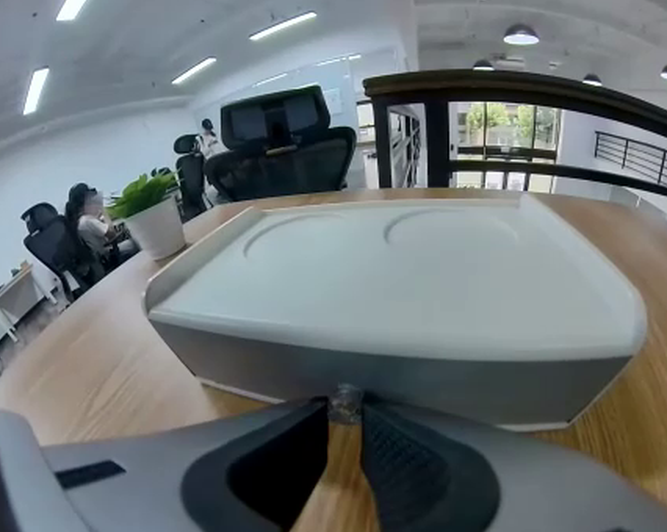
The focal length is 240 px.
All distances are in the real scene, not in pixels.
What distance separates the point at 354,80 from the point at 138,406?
17.814ft

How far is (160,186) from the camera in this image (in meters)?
0.364

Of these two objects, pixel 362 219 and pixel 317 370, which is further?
pixel 362 219

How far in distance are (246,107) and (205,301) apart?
2.211 feet

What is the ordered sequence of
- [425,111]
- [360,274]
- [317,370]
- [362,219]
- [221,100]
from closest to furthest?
[317,370] → [360,274] → [362,219] → [425,111] → [221,100]

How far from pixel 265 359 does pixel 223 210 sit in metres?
0.630

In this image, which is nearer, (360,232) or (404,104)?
(360,232)

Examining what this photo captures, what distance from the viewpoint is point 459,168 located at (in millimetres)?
588

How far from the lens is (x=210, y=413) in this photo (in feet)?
0.442

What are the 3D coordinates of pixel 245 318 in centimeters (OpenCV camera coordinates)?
(-4.1, 2.4, 10.3)

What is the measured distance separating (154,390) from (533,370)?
0.817 feet

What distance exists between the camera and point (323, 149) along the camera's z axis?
0.758m

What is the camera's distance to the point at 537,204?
0.133 metres

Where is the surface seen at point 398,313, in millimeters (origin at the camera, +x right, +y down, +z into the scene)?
(26, 19, 90)

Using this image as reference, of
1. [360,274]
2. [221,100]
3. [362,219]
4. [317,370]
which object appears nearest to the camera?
[317,370]

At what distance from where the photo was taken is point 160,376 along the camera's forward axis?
16.7cm

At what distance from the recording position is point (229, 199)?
820 millimetres

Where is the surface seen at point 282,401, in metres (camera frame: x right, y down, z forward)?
(-0.031, 0.082, 0.128)

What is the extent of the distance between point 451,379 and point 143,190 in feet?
1.605

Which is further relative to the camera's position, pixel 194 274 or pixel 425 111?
pixel 425 111

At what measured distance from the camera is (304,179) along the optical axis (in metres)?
0.826

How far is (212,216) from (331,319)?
2.041ft

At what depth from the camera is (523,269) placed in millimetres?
97
